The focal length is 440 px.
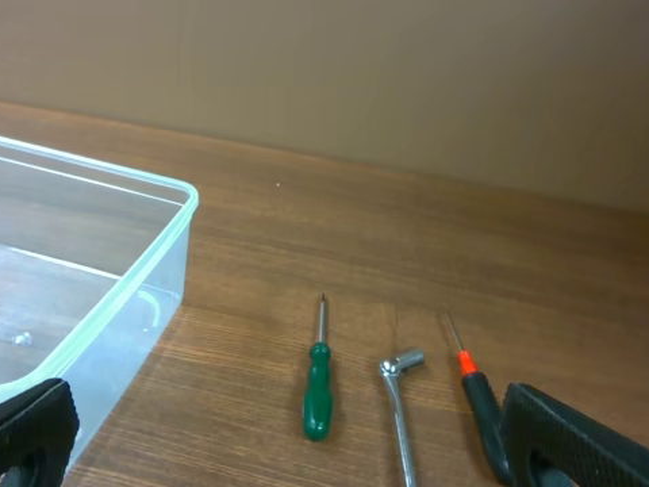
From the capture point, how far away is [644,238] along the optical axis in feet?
1.941

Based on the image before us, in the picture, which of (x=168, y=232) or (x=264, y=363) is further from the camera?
(x=264, y=363)

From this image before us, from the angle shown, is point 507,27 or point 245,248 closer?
point 245,248

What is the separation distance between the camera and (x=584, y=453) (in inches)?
2.86

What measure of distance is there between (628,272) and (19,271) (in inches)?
24.06

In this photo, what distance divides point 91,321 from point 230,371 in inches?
5.04

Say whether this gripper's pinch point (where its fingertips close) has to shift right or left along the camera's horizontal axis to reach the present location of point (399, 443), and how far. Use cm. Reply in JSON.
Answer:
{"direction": "right", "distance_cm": 5.5}

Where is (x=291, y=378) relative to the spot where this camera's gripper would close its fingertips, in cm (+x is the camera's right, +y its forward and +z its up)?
(-1.6, 21.1, -5.9)

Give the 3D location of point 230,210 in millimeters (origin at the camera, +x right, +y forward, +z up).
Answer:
(-101, 466, 36)

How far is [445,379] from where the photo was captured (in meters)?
0.331

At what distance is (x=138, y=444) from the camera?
245 mm

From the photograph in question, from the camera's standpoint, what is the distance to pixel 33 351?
278 millimetres

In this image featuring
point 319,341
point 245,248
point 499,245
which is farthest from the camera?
point 499,245

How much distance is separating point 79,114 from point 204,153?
0.679 feet

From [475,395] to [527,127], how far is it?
42.4 cm

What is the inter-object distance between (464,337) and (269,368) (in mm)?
168

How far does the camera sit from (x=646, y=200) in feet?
2.149

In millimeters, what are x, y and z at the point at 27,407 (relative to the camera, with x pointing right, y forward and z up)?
(-53, 74, -30)

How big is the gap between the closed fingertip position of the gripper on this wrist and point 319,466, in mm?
190

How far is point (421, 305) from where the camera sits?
397 millimetres

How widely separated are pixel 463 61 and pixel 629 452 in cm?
56.4

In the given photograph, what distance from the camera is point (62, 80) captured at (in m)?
0.579

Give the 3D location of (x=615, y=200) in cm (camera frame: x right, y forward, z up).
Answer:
(41.5, 65.7, 6.1)

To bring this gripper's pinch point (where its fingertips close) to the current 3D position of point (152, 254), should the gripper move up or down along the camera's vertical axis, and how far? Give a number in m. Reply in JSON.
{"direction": "up", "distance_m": 0.028}

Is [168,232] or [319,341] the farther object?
[319,341]

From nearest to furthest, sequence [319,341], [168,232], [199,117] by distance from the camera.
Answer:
[168,232], [319,341], [199,117]

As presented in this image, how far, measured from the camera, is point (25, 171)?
29.4 cm
